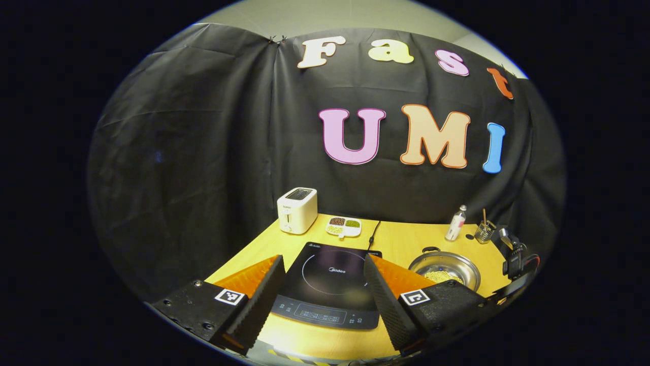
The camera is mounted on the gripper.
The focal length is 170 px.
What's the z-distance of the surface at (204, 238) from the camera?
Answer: about 21.2 in
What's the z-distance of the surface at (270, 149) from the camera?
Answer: about 33.4 in
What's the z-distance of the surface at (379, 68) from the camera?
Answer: about 21.9 in
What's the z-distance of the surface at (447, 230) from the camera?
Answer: about 24.9 in
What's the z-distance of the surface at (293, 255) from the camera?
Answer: about 20.6 in
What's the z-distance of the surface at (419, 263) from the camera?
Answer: about 14.7 in
